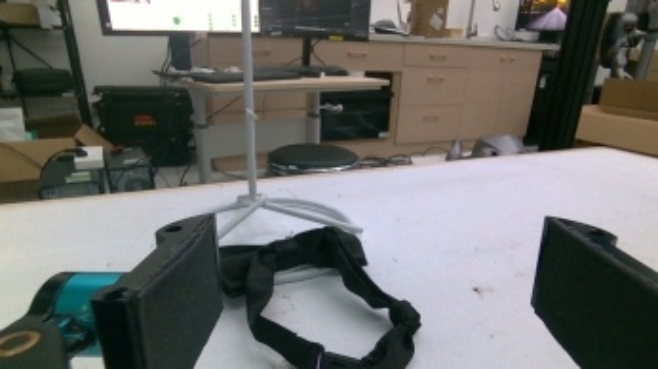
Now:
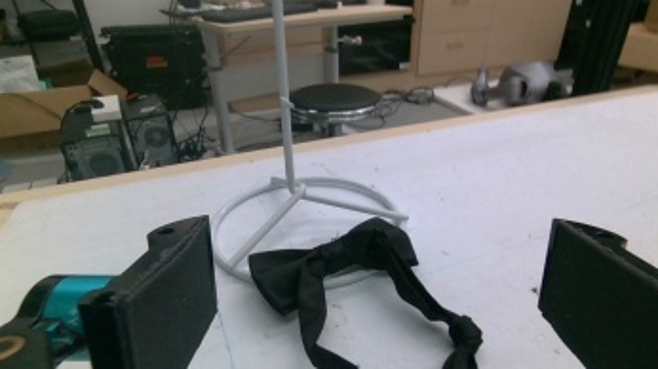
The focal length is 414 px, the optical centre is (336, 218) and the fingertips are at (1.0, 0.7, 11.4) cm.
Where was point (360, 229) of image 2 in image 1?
[313, 229]
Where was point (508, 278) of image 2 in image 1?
[452, 280]
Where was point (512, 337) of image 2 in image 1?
[451, 325]
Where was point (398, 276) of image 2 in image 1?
[346, 270]
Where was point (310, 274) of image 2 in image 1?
[261, 263]
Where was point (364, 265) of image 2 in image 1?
[315, 263]
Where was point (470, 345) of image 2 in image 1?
[408, 325]
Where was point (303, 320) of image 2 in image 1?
[250, 301]
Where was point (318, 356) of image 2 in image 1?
[260, 328]
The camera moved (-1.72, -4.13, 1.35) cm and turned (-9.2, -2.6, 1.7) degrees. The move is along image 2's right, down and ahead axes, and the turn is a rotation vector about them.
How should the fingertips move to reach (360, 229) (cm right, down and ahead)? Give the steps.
Match in image 1: (313, 229)
Lens distortion: small
With the camera's turn undone = (313, 229) rotated by (9.2, 2.6, -1.7) degrees = (331, 163)
Disparity in y = 163 - 229 = -66 px
Pixels from centre = 163 - 218 = -55 px
Depth = (focal length * move down - pixels from centre * move ahead) / disparity = (414 * (-4.13) - (-55) * 1.35) / (-66) = (-1709.82 - (-74.25)) / (-66) = -1635.57 / (-66) = 24.8 cm
Right of the camera = (x - centre x) * depth / focal length = (360 - 336) * 24.8 / 414 = 1.4 cm
Down from the camera = (y - centre y) * depth / focal length = (229 - 218) * 24.8 / 414 = 0.7 cm
Offset = (right, down, depth) - fingertips = (1.4, 0.7, 24.8) - (1.0, 0.7, 11.4) = (0.4, 0.0, 13.4) cm
If I closed now, would that point be between the fingertips? no
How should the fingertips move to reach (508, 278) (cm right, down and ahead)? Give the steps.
Match in image 1: (452, 280)
Lens distortion: small
With the camera's turn undone = (452, 280) rotated by (9.2, 2.6, -1.7) degrees = (472, 210)
Disparity in y = 210 - 278 = -68 px
Pixels from centre = 210 - 218 = -8 px
Depth = (focal length * move down - pixels from centre * move ahead) / disparity = (414 * (-4.13) - (-8) * 1.35) / (-68) = (-1709.82 - (-10.8)) / (-68) = -1699.02 / (-68) = 25.0 cm
Right of the camera = (x - centre x) * depth / focal length = (508 - 336) * 25.0 / 414 = 10.4 cm
Down from the camera = (y - centre y) * depth / focal length = (278 - 218) * 25.0 / 414 = 3.6 cm
Offset = (right, down, depth) - fingertips = (10.4, 3.6, 25.0) - (1.0, 0.7, 11.4) = (9.4, 2.9, 13.6) cm
If I closed now, would that point be between the fingertips? no
